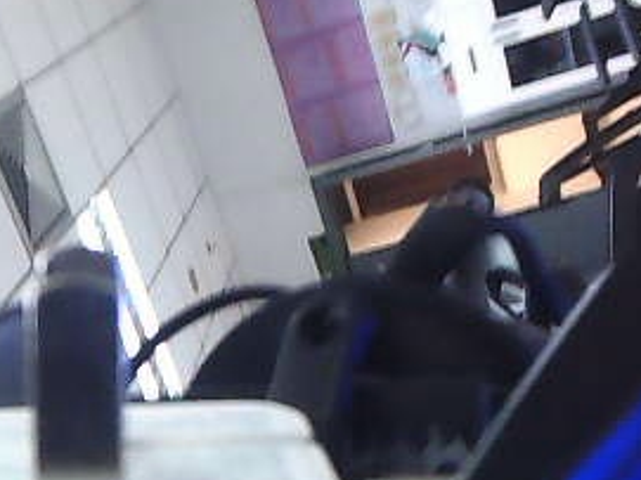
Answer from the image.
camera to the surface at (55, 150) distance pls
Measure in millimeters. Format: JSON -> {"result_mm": 3978}
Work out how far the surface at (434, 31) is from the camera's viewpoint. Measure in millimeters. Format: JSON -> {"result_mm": 5298}
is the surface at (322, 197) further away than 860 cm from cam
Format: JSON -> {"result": false}
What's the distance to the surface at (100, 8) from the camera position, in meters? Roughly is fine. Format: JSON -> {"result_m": 4.83}
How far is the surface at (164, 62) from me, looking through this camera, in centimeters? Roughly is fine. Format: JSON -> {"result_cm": 544}
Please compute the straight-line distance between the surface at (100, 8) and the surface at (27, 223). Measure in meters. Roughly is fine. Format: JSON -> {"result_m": 1.54}
